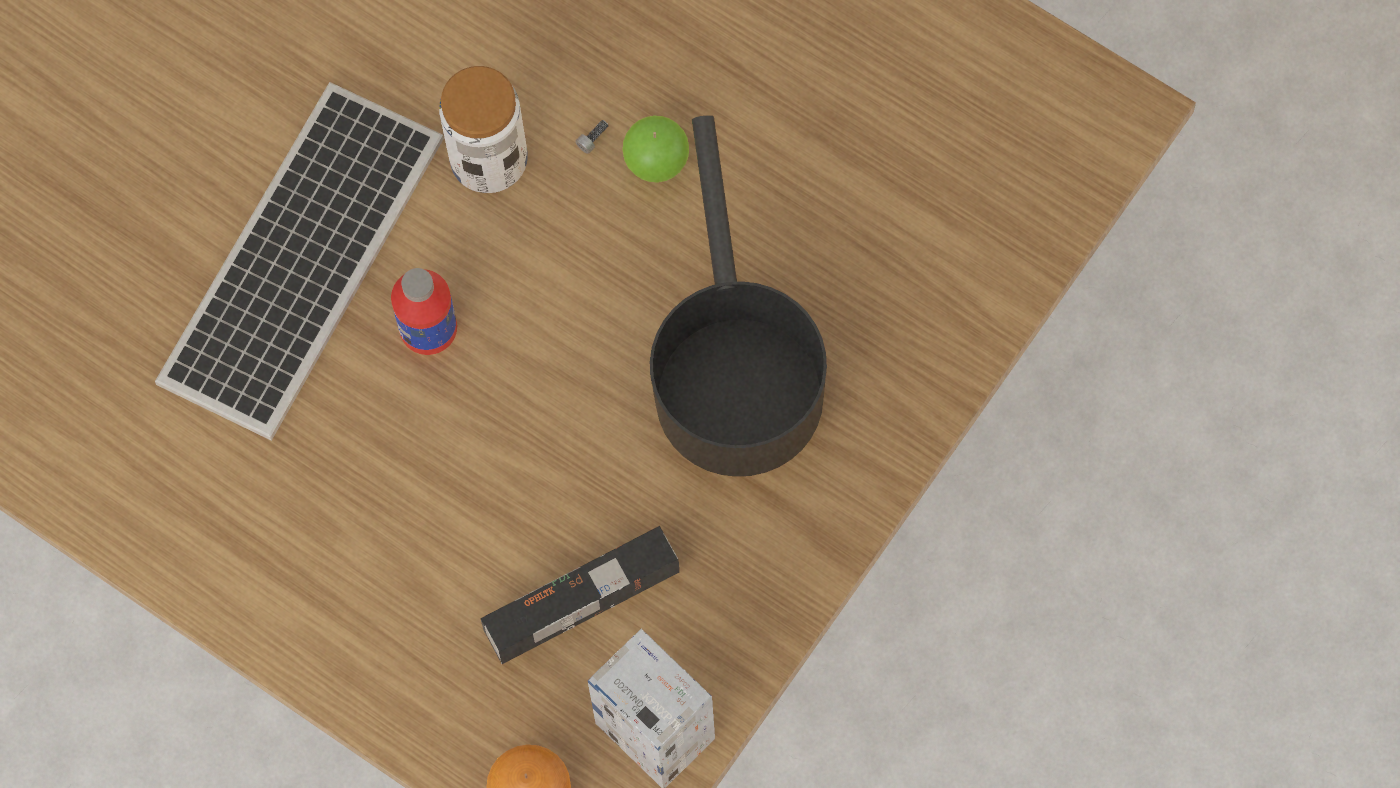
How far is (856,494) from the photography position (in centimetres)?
384.9

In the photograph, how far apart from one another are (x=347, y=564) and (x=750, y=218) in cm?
53.0

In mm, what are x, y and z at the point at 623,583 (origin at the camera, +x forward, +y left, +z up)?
(3778, 73, -181)

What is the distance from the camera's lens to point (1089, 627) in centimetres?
474.1

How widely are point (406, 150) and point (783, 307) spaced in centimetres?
42.4

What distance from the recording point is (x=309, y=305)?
390.8cm

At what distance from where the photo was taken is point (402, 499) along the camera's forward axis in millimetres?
3858

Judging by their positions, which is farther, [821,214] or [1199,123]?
[1199,123]

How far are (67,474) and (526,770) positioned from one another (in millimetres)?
562

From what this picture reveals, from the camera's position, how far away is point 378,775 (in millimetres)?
4701

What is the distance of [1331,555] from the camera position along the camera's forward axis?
476.4cm

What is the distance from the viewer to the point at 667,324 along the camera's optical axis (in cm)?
382.1

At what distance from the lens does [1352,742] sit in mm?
4688

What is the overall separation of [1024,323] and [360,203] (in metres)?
0.670

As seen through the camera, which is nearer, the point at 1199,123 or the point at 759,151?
the point at 759,151

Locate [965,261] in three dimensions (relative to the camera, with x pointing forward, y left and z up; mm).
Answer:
(3927, -263, 131)

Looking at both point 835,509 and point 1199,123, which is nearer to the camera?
point 835,509
